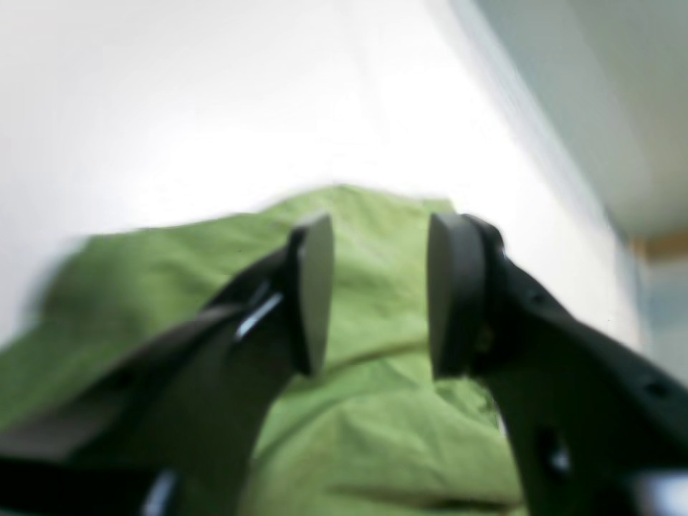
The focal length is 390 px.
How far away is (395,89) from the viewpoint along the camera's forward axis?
0.36 meters

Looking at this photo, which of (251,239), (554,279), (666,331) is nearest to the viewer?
(251,239)

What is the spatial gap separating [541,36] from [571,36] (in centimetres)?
3.9

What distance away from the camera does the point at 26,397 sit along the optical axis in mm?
166

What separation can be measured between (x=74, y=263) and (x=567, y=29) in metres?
0.60

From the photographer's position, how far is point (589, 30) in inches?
18.92

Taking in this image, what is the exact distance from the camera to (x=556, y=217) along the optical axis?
0.50 meters

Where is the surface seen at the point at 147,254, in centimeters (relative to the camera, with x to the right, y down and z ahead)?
(-9.5, -0.2, 20.2)

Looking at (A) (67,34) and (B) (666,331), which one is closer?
(A) (67,34)

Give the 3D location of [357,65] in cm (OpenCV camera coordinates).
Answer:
(1.2, -16.6, 33.7)

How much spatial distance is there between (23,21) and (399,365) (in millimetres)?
281

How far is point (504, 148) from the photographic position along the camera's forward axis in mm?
458

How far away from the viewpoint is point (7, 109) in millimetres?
191

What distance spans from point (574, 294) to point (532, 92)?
307mm

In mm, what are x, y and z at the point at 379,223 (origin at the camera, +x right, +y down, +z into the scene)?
(28, -27, 303)

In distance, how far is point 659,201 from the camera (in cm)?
62.8

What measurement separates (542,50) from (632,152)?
22.8cm

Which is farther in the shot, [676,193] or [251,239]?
[676,193]

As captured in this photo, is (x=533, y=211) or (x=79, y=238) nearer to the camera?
(x=79, y=238)

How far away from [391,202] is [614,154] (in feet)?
1.65

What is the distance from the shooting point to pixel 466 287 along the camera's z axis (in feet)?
0.28

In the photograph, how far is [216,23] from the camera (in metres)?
0.27

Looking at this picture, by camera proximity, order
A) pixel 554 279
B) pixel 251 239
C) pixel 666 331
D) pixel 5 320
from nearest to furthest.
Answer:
pixel 5 320, pixel 251 239, pixel 554 279, pixel 666 331
